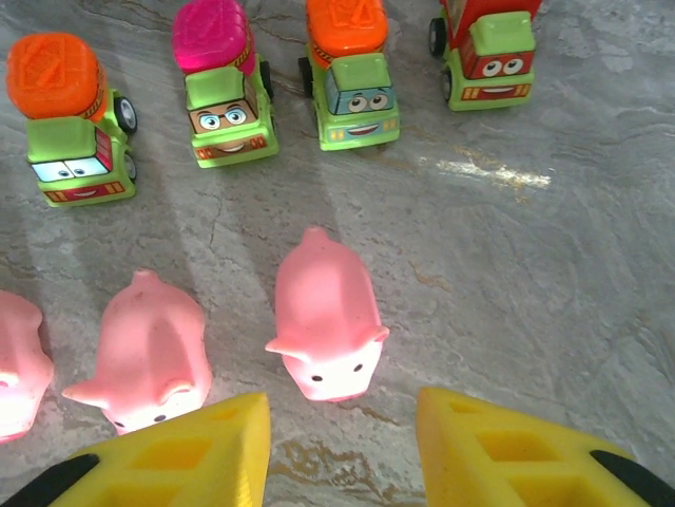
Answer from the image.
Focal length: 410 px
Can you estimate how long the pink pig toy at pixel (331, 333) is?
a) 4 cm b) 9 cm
a) 4 cm
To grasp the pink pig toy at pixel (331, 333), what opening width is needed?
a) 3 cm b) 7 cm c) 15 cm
a) 3 cm
